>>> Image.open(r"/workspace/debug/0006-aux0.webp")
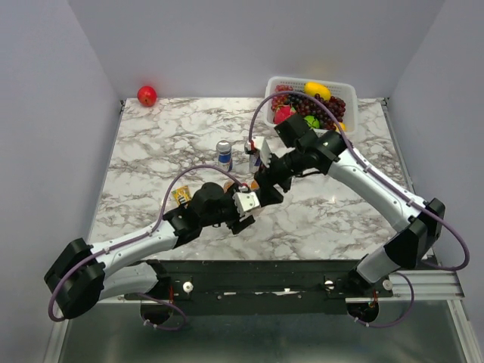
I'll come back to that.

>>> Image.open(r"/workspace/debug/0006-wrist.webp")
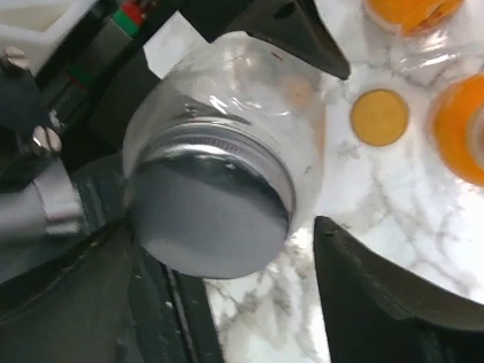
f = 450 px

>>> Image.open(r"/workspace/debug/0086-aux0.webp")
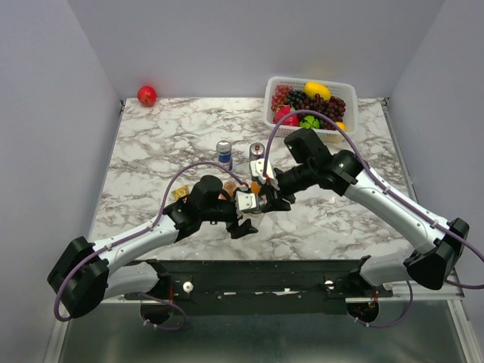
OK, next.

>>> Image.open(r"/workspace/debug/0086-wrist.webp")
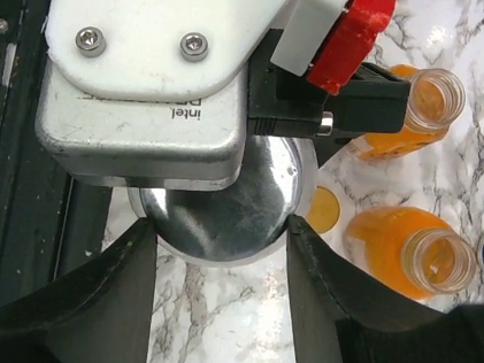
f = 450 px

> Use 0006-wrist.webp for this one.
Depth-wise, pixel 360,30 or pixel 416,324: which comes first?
pixel 416,324
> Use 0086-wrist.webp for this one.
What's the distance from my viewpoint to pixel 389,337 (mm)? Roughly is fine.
46
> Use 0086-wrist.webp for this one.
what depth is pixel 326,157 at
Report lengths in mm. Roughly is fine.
206
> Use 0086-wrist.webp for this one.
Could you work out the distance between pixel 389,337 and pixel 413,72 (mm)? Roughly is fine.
273
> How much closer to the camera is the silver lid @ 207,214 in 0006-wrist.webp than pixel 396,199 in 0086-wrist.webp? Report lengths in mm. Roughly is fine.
248
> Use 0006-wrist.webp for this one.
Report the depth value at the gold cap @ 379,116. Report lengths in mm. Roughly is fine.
309
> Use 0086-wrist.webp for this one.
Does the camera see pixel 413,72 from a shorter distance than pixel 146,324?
no
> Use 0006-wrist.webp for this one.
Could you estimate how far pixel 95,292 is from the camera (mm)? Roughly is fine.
110
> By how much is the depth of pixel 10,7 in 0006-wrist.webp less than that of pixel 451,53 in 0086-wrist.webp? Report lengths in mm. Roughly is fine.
289
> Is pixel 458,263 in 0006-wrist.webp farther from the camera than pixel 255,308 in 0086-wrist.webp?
no
